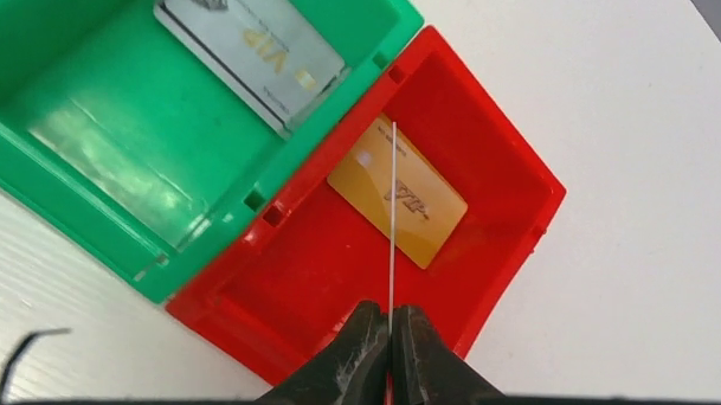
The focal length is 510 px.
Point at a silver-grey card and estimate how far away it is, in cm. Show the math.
Position in the image: (225, 10)
Opposite edges: (217, 74), (289, 2)
Apparent size = sqrt((289 - 217)^2 + (74 - 2)^2) = 102 px
Physical size: about 5.7 cm
Distance from the camera = focal length * physical size / apparent size = 510 * 5.7 / 102 = 28.5 cm
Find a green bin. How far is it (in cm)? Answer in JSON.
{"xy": [64, 92], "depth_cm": 24.1}
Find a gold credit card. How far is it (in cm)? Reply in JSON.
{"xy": [431, 204], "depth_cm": 31.9}
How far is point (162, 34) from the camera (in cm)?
26.0
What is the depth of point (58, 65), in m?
0.24
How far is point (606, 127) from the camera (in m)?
0.41
